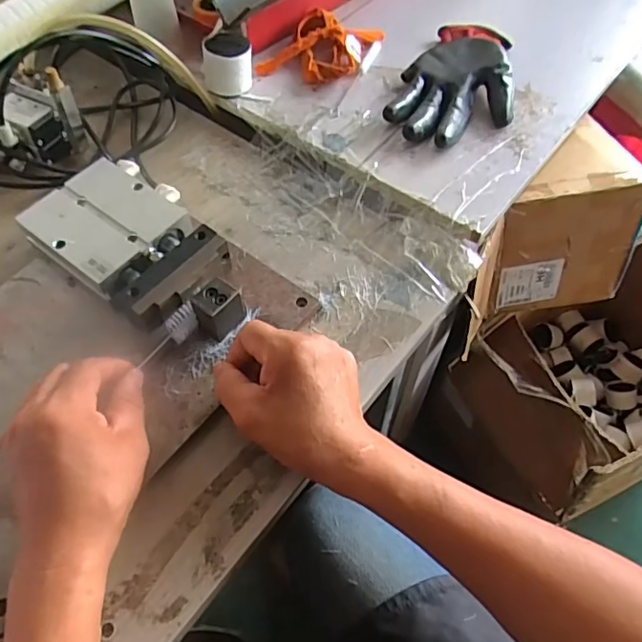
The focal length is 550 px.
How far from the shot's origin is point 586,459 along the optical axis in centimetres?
78.9

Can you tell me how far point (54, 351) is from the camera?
0.445 m

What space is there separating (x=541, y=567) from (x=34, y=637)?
0.282 metres

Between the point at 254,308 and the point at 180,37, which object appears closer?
the point at 254,308

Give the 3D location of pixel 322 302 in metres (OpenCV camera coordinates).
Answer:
(0.001, -0.016, 0.479)

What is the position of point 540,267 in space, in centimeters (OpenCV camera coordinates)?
(31.3, -7.6, 78.9)

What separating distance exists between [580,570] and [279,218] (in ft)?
1.237

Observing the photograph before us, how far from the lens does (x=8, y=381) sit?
16.89 inches

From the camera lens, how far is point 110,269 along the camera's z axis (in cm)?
43.6

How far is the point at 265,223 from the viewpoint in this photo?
53.1 centimetres

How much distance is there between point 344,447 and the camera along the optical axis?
1.167 ft

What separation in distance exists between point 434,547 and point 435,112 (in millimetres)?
420

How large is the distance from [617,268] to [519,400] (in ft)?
0.795

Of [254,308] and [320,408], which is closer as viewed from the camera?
[320,408]

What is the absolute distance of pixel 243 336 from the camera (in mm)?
386

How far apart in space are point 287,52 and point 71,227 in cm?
32.8

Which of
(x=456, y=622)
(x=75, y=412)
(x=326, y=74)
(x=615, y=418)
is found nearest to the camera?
(x=75, y=412)

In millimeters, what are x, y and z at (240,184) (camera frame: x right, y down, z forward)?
(-81, -137, 559)

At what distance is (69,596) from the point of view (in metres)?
0.303

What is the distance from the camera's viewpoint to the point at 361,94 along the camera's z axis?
1.983ft

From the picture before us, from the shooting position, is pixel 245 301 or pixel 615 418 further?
pixel 615 418

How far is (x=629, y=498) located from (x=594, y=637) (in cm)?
91.7

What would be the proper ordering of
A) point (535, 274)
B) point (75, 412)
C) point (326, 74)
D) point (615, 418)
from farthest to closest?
1. point (615, 418)
2. point (535, 274)
3. point (326, 74)
4. point (75, 412)
